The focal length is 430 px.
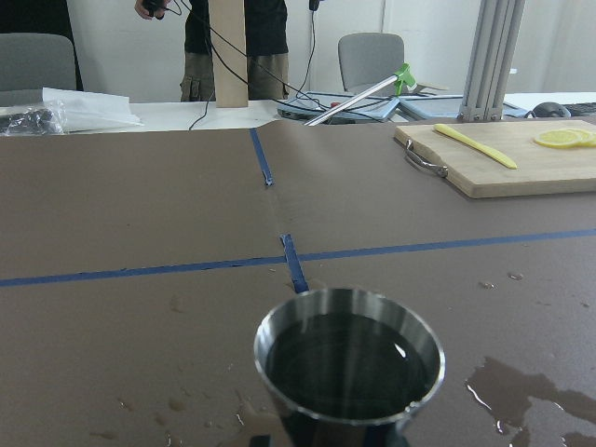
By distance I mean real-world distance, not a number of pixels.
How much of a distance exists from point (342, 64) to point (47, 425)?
214.9 centimetres

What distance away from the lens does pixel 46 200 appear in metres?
0.458

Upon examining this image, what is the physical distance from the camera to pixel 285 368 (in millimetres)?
148

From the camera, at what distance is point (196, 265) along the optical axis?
354 millimetres

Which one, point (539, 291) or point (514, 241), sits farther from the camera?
point (514, 241)

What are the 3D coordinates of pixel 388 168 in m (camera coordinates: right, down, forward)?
(0.116, -0.074, 0.556)

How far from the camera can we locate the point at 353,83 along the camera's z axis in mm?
2196

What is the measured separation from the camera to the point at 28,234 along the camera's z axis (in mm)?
397

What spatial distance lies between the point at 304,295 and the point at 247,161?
44.4cm

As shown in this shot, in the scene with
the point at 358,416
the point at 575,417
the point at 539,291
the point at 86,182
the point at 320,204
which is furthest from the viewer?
the point at 86,182

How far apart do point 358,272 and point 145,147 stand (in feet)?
1.333

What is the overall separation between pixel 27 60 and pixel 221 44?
1310 millimetres

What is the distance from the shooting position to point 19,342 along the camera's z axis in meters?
0.275

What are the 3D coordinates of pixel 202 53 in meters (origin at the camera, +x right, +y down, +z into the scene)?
(-0.340, -0.611, 1.534)

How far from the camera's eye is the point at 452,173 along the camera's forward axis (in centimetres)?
51.0

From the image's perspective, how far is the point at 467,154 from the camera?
1.822 feet

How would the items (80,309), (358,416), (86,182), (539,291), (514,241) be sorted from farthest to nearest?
(86,182) → (514,241) → (539,291) → (80,309) → (358,416)

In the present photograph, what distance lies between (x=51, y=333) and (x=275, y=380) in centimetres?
20.8

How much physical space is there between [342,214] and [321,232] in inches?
1.67

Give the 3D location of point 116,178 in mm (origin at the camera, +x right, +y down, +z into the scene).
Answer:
(-216, -57, 515)

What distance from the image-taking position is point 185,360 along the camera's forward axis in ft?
0.861

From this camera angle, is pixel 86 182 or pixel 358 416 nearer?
pixel 358 416

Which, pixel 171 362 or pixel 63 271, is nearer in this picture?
pixel 171 362
